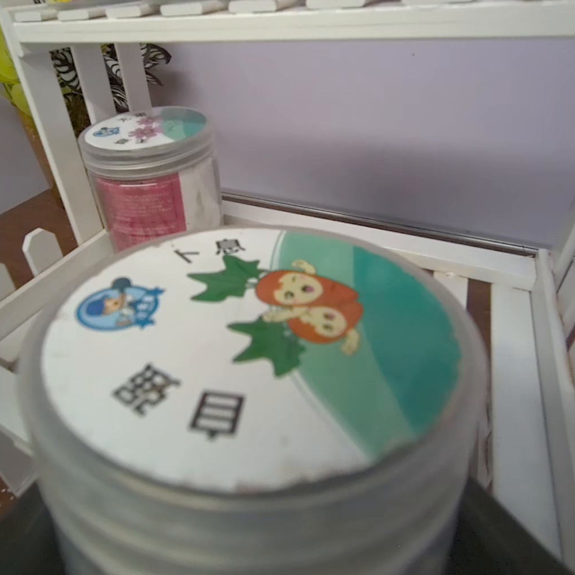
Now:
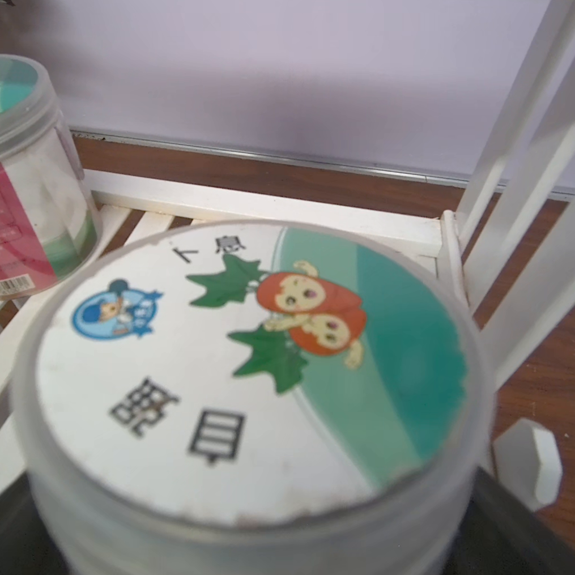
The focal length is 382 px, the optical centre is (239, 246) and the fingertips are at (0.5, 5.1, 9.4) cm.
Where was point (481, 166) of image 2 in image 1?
[574, 204]
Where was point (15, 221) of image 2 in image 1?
[176, 218]
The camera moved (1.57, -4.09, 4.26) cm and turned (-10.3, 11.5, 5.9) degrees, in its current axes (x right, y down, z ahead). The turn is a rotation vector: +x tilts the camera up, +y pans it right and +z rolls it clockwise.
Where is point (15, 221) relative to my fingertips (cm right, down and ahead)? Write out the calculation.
Match in image 1: (176, 218)
Lens distortion: small
With the camera's turn undone = (176, 218) rotated by (10.3, -11.5, -5.9) degrees = (84, 155)
Disparity in x = 84 - 15 = 69 px
Pixels from centre = 84 - 239 = -155 px
Depth = (focal length * move right - pixels from centre * move ahead) / disparity = (382 * 1.57 - (-155) * 4.26) / 69 = (599.74 - (-660.3)) / 69 = 1260.04 / 69 = 18.3 cm
Right of the camera ≈ -10.9 cm
Down from the camera ≈ -1.1 cm
Offset = (right, down, depth) - fingertips = (-10.9, -1.1, 18.3) - (0.5, 5.1, 9.4) = (-11.4, -6.2, 8.9) cm
Would closing now pinch that exact spot? no
